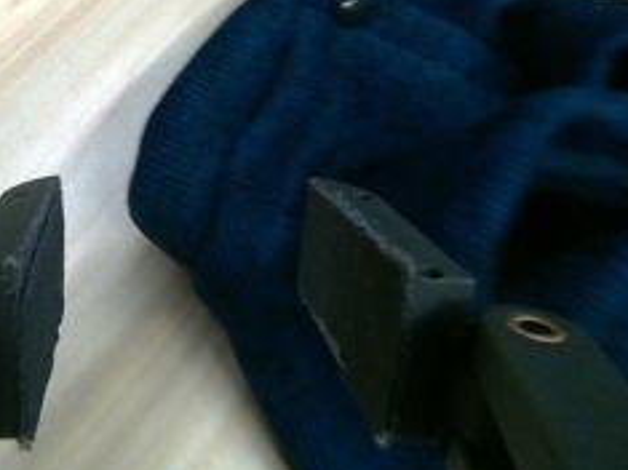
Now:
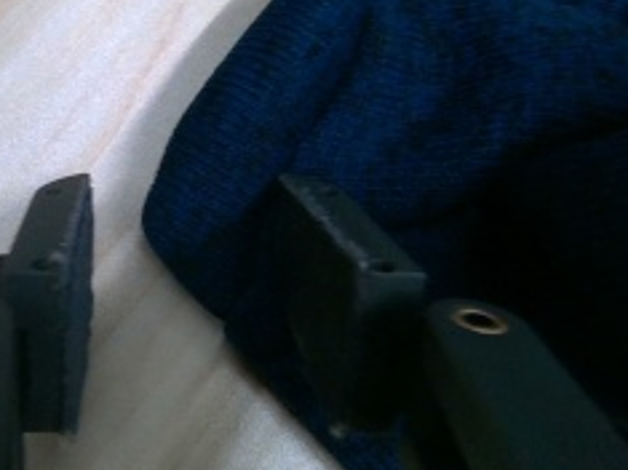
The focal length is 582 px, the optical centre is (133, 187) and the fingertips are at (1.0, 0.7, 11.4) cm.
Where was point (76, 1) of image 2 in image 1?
[54, 80]
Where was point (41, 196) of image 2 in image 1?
[7, 198]
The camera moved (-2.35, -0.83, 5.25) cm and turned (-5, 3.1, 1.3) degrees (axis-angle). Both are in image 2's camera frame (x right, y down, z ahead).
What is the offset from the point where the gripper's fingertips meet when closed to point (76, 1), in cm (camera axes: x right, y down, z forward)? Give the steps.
In image 1: (54, 80)
Lens distortion: small
With the camera's turn undone = (54, 80) rotated by (5, -3.1, -1.3) degrees = (17, 28)
Shift in x = 17 − 76 = -59 px
Pixels from centre = 17 − 133 = -116 px
Depth = (focal length × move right − pixels from centre × move ahead) / shift = (582 × (-2.35) − (-116) × 5.25) / (-59) = (-1367.7 − (-609)) / (-59) = -758.7 / (-59) = 12.9 cm
Right of the camera = (x − centre x) × depth / focal length = (76 − 133) × 12.9 / 582 = -1.3 cm
Down from the camera = (y − centre y) × depth / focal length = (1 − 187) × 12.9 / 582 = -4.1 cm
From the fingertips = (right, down, depth) − fingertips = (-1.3, -4.1, 12.9) − (1.0, 0.7, 11.4) = (-2.3, -4.8, 1.5) cm
Would closing now pinch that exact spot? no
